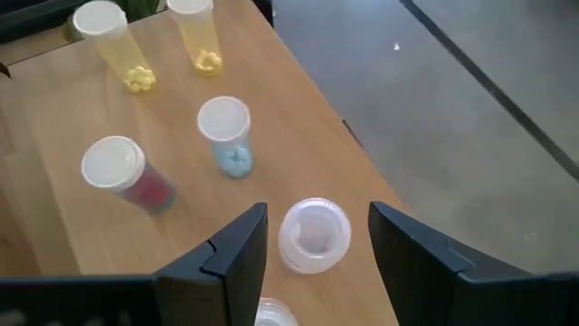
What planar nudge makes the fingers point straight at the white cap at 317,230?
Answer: 0.1 cm left, 1.9 cm down
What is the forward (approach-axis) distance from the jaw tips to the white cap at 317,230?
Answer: 1.8 cm
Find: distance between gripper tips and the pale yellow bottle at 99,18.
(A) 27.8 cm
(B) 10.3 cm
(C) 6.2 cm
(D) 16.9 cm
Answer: (D)
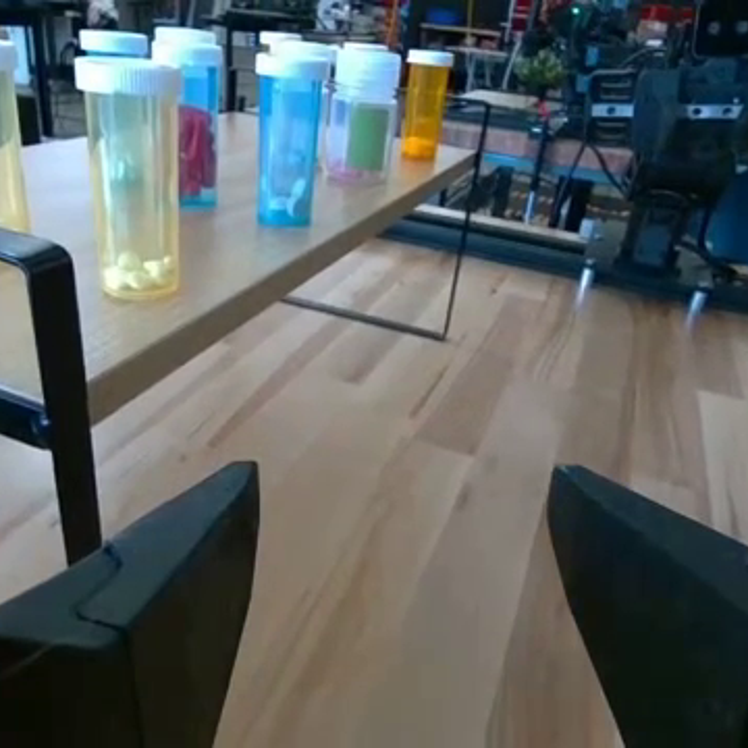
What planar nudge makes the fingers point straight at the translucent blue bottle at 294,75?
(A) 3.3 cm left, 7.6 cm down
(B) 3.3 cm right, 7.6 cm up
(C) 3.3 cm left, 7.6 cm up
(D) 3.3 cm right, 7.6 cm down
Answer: (C)
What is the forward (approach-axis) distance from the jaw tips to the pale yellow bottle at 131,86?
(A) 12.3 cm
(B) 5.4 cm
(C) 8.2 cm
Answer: (C)
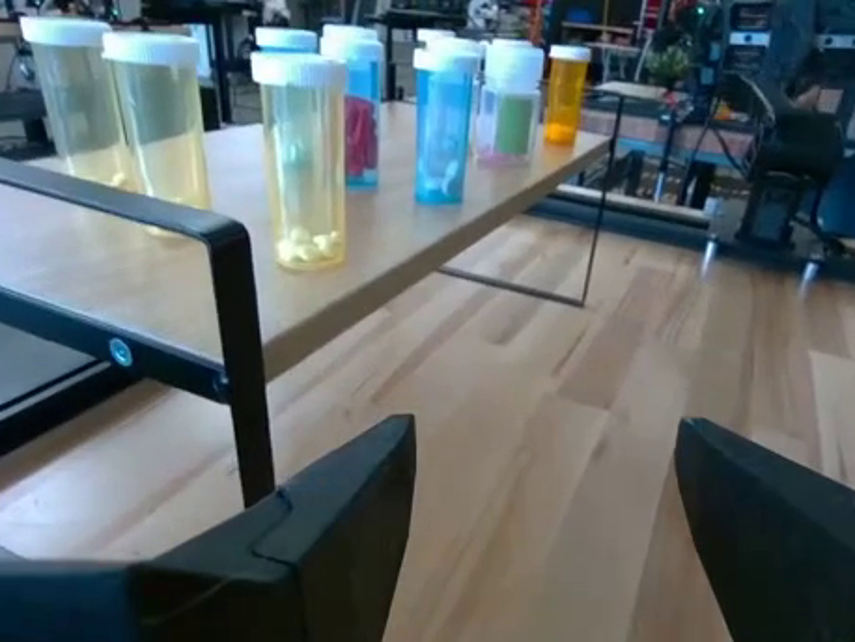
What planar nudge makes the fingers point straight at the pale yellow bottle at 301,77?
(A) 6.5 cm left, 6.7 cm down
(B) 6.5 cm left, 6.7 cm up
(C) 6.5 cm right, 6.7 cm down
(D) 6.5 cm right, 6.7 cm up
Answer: (B)
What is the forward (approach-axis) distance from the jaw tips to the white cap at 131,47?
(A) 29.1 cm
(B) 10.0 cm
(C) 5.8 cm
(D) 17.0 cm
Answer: (B)
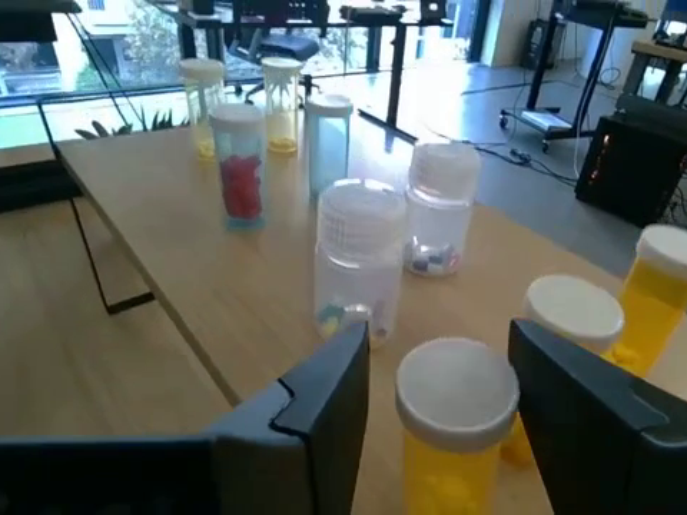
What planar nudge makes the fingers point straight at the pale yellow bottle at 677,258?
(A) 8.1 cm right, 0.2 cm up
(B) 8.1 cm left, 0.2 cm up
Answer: (A)
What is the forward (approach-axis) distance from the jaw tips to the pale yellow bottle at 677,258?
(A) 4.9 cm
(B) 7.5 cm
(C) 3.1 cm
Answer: (A)
